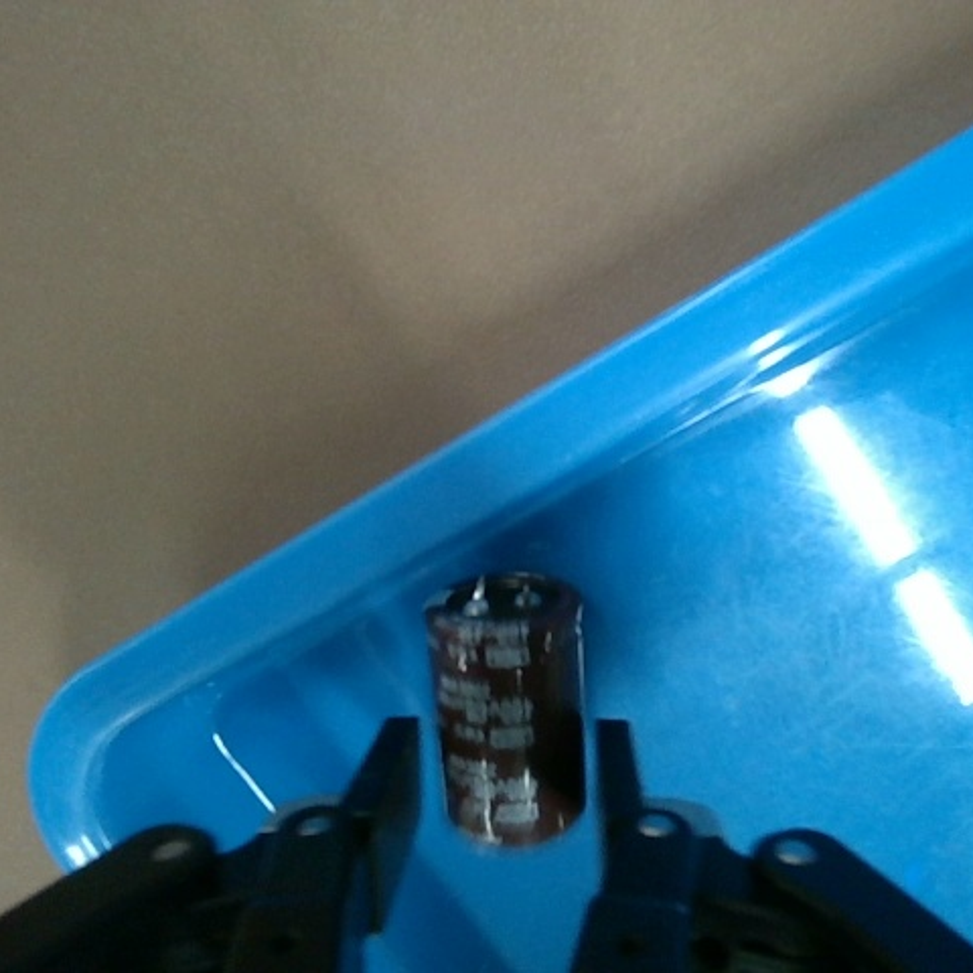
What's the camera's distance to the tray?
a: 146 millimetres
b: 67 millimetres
a
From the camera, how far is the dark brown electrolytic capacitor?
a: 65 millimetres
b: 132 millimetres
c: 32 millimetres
b
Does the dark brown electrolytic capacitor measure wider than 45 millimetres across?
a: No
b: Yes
a
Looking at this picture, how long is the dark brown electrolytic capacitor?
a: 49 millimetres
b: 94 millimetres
a
